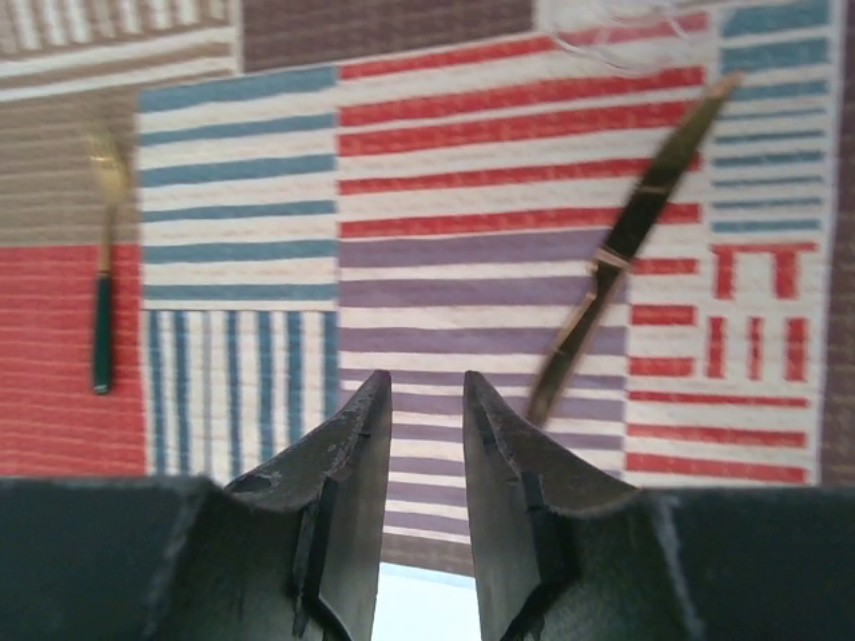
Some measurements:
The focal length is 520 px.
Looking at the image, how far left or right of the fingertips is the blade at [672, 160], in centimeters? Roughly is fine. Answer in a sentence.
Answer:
Measured sideways from the fingers, the position of the blade at [672, 160] is 12 cm right.
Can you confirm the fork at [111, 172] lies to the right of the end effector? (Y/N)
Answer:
N
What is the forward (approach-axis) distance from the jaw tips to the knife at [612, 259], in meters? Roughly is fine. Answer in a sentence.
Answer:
The remaining forward travel before the fingers are even with the knife at [612, 259] is 0.12 m.
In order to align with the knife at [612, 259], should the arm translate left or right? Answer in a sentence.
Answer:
Aligning the TCP with the knife at [612, 259] requires a shift to the right.
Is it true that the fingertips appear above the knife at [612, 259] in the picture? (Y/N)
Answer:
N.
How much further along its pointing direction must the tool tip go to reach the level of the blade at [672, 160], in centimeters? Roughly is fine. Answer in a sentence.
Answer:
To be level with the blade at [672, 160], the gripper must still advance 15 cm.
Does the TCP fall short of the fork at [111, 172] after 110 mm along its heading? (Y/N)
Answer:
Y
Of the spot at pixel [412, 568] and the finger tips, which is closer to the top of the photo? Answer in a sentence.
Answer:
The finger tips are nearer the top of the photo than the spot at pixel [412, 568].
